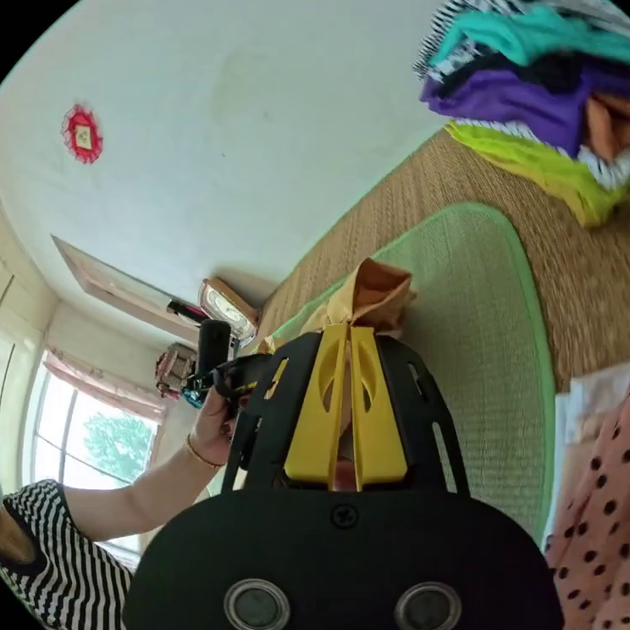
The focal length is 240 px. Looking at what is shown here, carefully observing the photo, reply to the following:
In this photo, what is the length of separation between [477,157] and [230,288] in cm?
108.5

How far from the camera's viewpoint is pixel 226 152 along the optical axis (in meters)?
0.539

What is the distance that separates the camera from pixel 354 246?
50.9 cm

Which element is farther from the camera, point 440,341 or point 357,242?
point 357,242

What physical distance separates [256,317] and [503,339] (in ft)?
3.387

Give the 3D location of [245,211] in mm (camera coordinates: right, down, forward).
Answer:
(-224, -328, 710)

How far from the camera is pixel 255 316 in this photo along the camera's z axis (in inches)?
43.06

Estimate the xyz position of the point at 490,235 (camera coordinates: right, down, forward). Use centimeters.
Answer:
(18.9, -9.2, 20.8)

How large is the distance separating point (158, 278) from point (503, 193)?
1.492 m

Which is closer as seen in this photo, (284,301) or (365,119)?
(365,119)

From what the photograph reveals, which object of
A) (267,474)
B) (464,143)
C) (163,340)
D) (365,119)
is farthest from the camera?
(163,340)

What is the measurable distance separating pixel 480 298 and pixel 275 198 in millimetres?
619

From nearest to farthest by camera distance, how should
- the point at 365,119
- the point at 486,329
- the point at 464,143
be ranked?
the point at 486,329 < the point at 464,143 < the point at 365,119

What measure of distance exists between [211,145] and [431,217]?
58.7 centimetres

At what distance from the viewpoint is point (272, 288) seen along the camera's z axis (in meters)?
1.051

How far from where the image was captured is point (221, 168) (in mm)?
584

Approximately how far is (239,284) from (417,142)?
0.904 meters

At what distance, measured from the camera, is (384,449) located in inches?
2.37

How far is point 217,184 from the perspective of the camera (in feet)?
2.077

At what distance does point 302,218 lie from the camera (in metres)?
0.694

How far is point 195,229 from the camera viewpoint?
2.695 feet

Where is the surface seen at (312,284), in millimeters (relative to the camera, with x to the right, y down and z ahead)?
(-7, -84, 645)

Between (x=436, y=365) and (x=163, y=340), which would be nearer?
(x=436, y=365)
